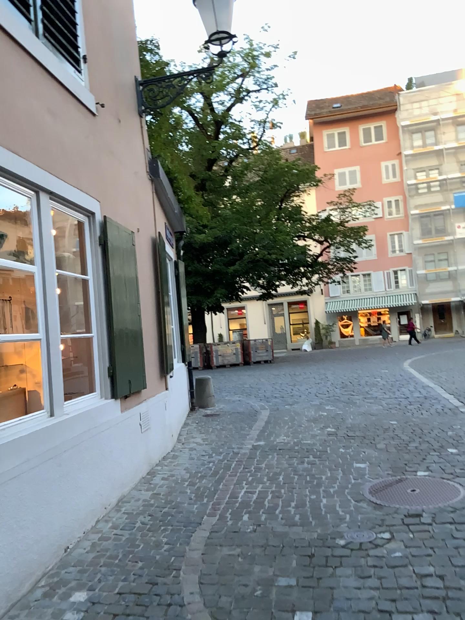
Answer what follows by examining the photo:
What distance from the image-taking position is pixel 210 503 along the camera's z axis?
3.82 m

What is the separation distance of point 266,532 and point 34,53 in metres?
3.39

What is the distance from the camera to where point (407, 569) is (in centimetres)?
266

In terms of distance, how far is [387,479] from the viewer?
3971mm

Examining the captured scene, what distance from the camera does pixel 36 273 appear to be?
10.9 feet

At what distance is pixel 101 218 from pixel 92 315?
824 mm

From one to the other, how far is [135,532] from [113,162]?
3.13 meters

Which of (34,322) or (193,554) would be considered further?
(34,322)

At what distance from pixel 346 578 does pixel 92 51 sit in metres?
4.36

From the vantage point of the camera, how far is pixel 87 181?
158 inches

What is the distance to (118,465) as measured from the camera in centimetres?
411

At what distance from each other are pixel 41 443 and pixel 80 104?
8.44 ft

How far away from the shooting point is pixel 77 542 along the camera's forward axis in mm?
3217

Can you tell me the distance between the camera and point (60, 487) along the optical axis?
3.12 m

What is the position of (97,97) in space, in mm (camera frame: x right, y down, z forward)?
(-1141, -1750, 4367)

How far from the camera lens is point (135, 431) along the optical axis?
4.55m

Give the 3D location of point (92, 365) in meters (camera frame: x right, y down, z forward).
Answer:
(-1.06, 0.48, 3.92)

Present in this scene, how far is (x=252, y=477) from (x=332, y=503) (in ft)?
2.95

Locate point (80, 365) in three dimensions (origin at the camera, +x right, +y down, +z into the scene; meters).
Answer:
(-1.10, 0.45, 3.74)
